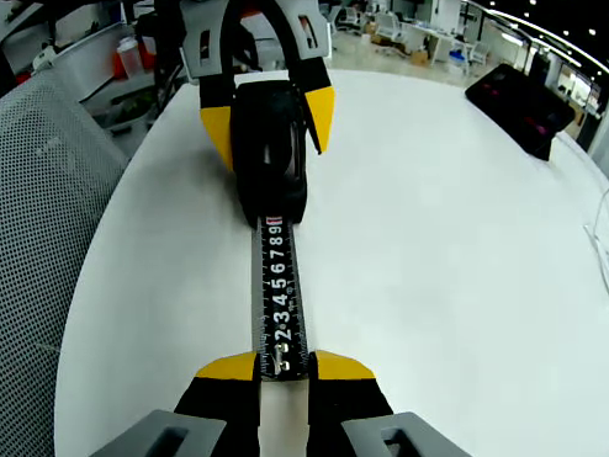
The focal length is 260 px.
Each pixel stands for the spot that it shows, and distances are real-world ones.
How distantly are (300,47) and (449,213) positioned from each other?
6.90 inches

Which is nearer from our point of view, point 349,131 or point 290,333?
point 290,333

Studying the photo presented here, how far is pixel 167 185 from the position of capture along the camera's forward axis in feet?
0.700

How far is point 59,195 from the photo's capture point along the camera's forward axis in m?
0.160

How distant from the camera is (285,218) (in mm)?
174

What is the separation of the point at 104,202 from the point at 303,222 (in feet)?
0.698

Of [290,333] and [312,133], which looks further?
[312,133]

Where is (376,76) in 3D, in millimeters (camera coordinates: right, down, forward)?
(144, -289, 428)

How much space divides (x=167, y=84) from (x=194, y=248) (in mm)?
1014

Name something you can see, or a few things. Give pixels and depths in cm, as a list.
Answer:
- blade (276, 304): 13.5 cm
- black tape measure (266, 150): 15.2 cm

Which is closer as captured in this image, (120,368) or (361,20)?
(120,368)

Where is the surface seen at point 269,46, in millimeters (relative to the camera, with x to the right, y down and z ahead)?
(-129, -742, 866)

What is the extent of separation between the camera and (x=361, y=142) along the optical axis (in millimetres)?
262

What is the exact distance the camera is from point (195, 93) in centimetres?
37.3

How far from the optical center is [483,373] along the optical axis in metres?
0.117

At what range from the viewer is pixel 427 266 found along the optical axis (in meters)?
0.167

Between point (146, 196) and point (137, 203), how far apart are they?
1.1 centimetres

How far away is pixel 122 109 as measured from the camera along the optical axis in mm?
1184
